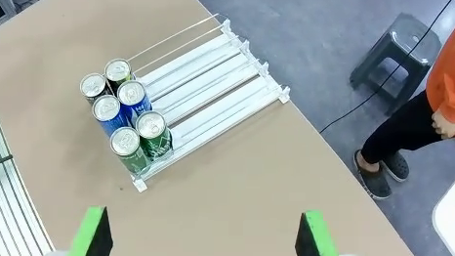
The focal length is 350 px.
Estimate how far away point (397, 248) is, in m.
0.616
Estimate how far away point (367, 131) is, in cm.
168.6
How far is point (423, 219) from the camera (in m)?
1.482
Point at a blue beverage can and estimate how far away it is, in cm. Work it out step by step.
Position in the image: (132, 92)
Edges: (122, 107), (148, 96)
Size in pixels = √((148 − 122)² + (107 − 96)²) = 28 px
Actual size ≈ 4.9 cm
Distance from the camera = focal length × actual size / size in pixels = 350 × 4.9 / 28 = 61.3 cm
